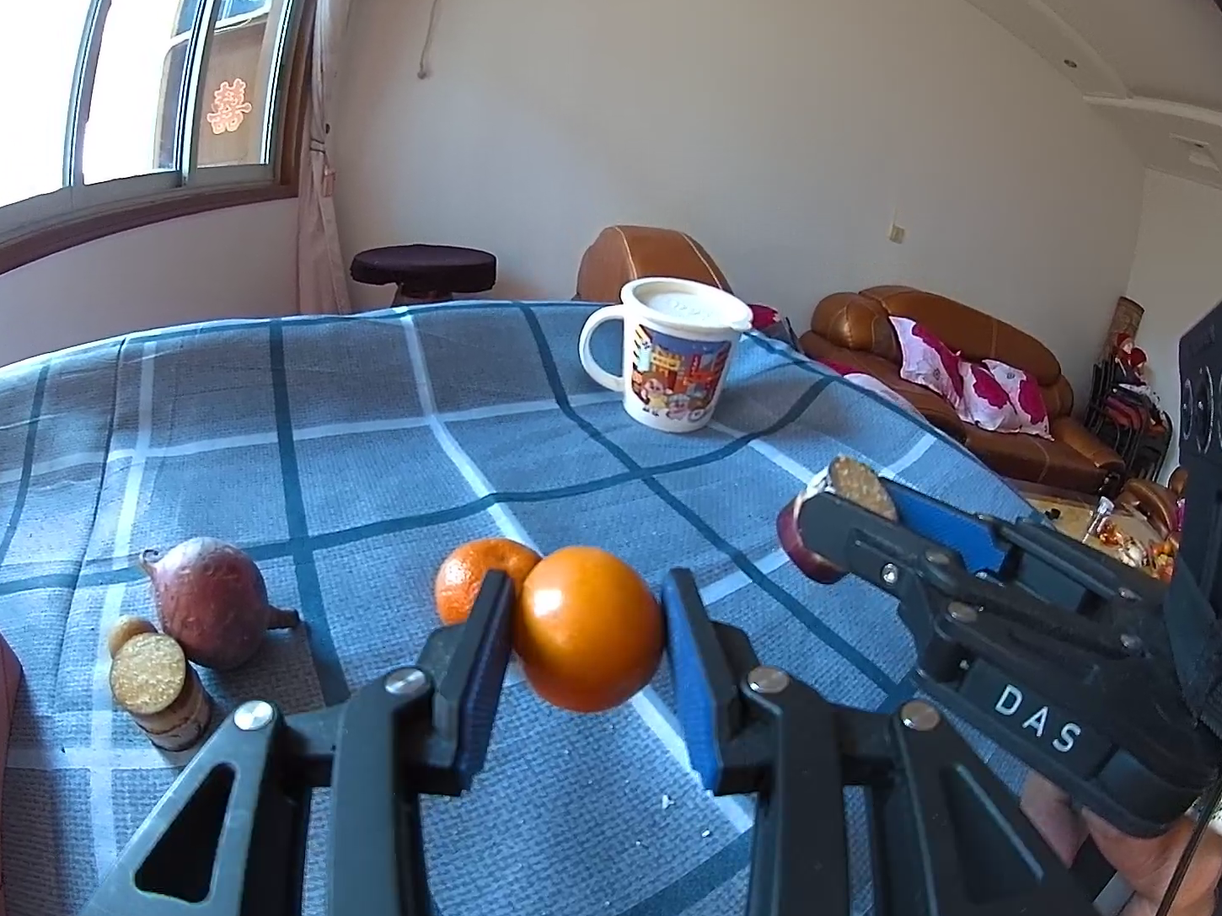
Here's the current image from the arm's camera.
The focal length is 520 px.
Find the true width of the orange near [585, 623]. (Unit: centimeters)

3.2 centimeters

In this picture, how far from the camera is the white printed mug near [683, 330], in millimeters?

337 millimeters

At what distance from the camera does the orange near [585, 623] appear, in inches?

4.0 inches

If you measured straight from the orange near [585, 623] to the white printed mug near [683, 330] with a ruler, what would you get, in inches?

10.7 inches

